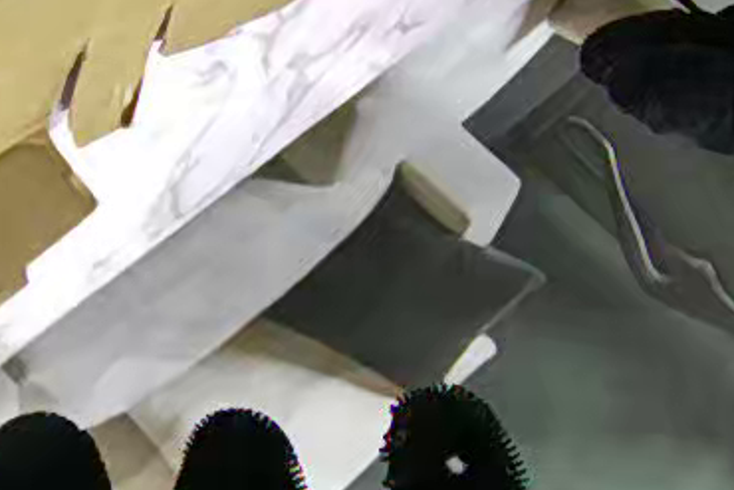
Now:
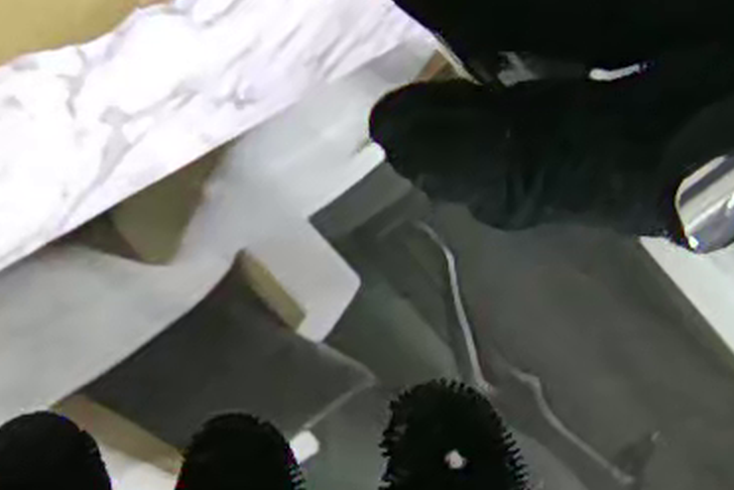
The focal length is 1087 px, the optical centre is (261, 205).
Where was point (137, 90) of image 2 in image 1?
[321, 34]
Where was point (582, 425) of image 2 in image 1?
out of view
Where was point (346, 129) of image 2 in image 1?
[493, 31]
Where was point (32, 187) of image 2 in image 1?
[229, 136]
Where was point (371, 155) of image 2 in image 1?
[520, 53]
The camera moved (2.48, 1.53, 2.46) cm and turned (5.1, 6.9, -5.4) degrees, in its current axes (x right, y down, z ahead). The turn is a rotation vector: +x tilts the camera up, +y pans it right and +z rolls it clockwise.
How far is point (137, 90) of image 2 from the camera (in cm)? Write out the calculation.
Match in image 1: (321, 34)
Lens distortion: small
Corrected for the turn = (321, 34) rotated by (-5.1, -6.9, 5.4) degrees = (201, 132)
Shift in x = 201 - 137 = 64 px
Pixels from centre = 201 - 261 = -60 px
Depth = (focal length × move right - pixels from centre × move ahead) / shift = (1087 × 2.48 - (-60) × 2.46) / 64 = (2695.76 - (-147.6)) / 64 = 2843.36 / 64 = 44.4 cm
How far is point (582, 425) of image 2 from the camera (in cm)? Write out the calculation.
Match in image 1: out of view, so can't triangulate
Estimated depth ≈ 105.3 cm
